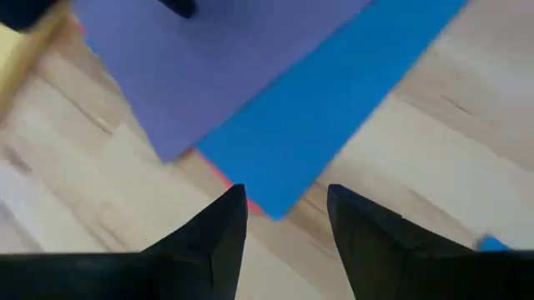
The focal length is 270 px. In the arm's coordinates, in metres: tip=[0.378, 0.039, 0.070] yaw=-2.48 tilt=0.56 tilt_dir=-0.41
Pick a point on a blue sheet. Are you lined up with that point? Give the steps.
Blue sheet: pixel (271, 148)
Going straight down, the gripper lands at: (314, 192)
Error right in the image ≈ -0.029 m
Error up in the image ≈ 0.030 m
Image right, in the arm's axes = (cos(yaw), sin(yaw)) = (cos(-2.48), sin(-2.48)) = (-0.789, -0.614)
Image up, in the arm's axes = (-sin(yaw), cos(yaw)) = (0.614, -0.789)
Move = error right * image right + error up * image up = -0.029 * (-0.789, -0.614) + 0.030 * (0.614, -0.789) = (0.041, -0.006) m
Goal = tip + move = (0.378, 0.039) + (0.041, -0.006) = (0.419, 0.033) m
Distance to move = sqrt(0.041^2 + (-0.006)^2) = 0.041 m
Lined up (within 0.02 m)? 0.041 >= 0.02, so no
